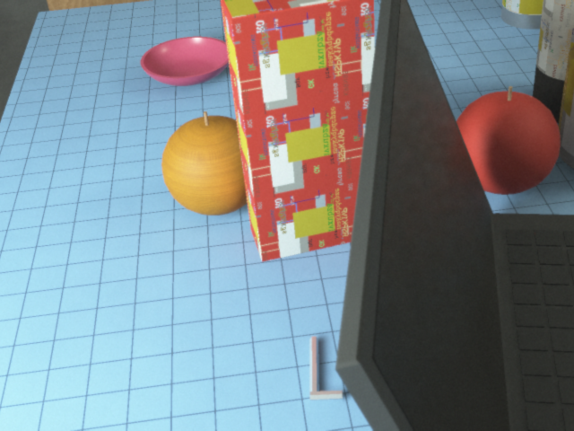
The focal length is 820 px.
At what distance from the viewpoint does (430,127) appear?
17.37 inches

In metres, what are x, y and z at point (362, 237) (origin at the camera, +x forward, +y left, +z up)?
(0.286, -0.026, -0.008)

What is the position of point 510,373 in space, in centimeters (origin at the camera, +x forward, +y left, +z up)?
(45.4, -12.5, -8.8)

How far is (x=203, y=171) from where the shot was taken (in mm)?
568

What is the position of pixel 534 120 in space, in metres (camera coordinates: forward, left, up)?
(0.562, -0.171, 0.066)

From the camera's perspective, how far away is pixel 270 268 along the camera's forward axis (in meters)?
0.560

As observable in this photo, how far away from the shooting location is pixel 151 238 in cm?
59.7

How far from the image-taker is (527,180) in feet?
1.877

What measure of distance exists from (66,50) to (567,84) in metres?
0.514

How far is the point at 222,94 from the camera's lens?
2.496 ft

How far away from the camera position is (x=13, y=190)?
66.0cm

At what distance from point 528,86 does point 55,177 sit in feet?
1.372

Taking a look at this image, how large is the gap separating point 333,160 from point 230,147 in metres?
0.082

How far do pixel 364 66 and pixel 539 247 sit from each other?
0.169 m

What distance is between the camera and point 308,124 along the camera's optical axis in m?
0.510

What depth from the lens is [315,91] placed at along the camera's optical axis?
49.7 centimetres

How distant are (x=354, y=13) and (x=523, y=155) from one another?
6.62 inches
